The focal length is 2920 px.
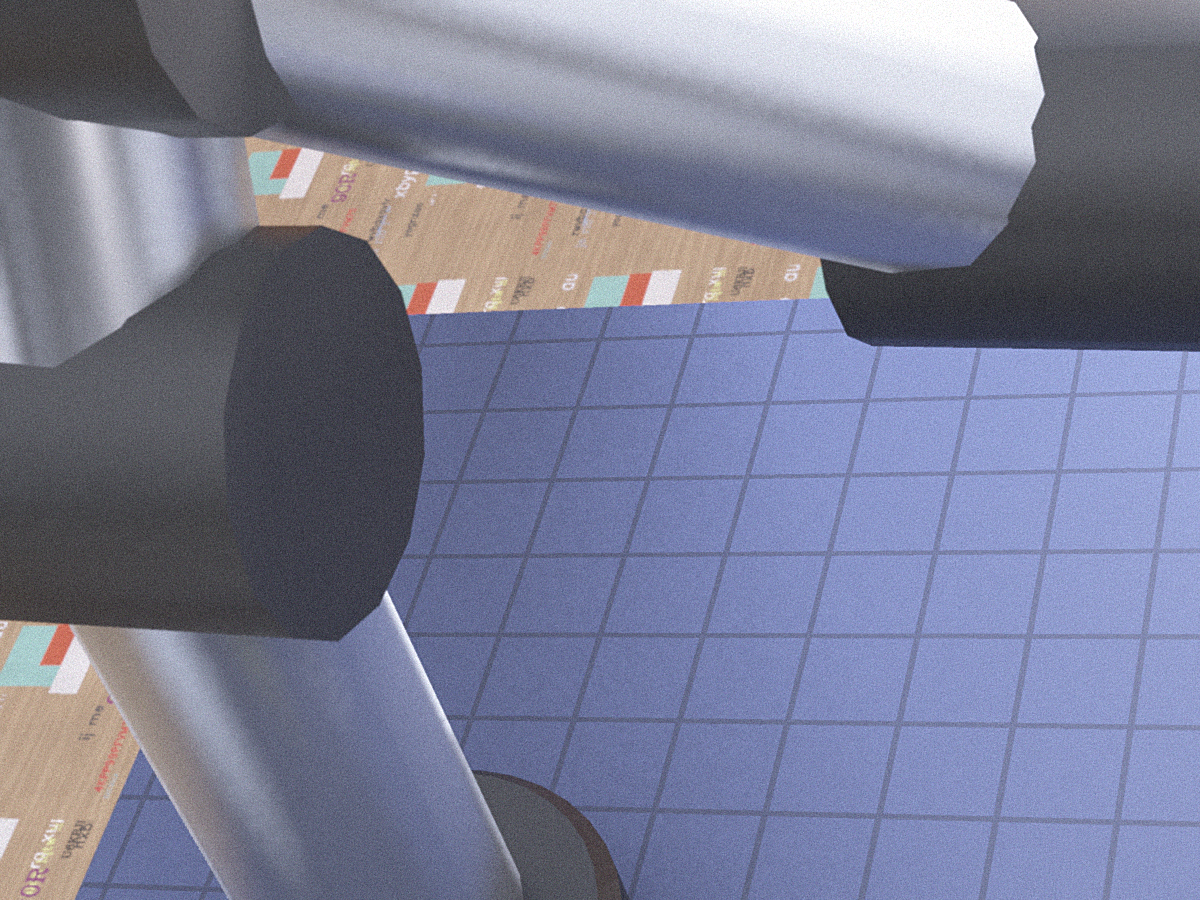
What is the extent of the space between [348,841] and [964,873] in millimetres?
147

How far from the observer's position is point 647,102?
49.2 centimetres

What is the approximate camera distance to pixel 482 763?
2.237ft

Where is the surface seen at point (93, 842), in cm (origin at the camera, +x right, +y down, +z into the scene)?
(-32.6, 25.3, 187.6)

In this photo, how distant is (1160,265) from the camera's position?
0.518m

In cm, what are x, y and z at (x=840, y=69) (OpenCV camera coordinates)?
(4.2, -6.6, 50.4)

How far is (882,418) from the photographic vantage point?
728 mm

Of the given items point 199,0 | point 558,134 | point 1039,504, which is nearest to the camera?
point 199,0

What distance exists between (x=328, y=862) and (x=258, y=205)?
1814 millimetres

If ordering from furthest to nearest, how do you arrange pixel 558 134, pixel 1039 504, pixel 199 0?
pixel 1039 504, pixel 558 134, pixel 199 0

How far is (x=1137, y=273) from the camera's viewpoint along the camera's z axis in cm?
52.0

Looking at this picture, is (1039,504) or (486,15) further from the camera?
(1039,504)

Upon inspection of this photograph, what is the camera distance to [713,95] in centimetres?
49.5

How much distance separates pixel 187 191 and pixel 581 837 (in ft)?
0.642

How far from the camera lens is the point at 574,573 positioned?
2.358ft

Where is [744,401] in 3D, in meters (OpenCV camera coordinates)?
(0.037, -0.012, 0.747)

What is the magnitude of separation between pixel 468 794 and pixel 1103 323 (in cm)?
15.4

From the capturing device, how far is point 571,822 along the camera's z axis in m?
0.615

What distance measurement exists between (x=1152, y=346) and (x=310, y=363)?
0.532 feet

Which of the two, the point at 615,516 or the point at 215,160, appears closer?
the point at 215,160

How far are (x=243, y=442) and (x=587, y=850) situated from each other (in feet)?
0.572

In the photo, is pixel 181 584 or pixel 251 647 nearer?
pixel 181 584

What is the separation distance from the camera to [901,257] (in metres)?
0.530
